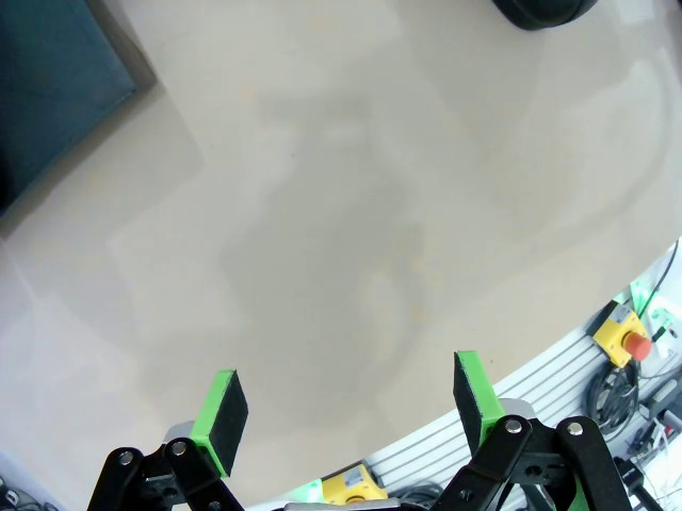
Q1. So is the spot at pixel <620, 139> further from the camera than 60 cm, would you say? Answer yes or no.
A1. No

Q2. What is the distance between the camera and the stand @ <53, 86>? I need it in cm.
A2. 18.6 cm

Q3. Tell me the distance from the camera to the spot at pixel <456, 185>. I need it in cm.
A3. 30.7 cm

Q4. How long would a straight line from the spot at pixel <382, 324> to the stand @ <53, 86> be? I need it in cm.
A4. 31.9 cm

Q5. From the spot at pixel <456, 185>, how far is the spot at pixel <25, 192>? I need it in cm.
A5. 34.1 cm

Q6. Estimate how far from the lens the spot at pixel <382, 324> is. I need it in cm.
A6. 33.3 cm

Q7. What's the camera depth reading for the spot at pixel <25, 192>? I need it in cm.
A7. 21.2 cm

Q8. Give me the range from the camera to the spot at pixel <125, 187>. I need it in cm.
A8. 27.6 cm

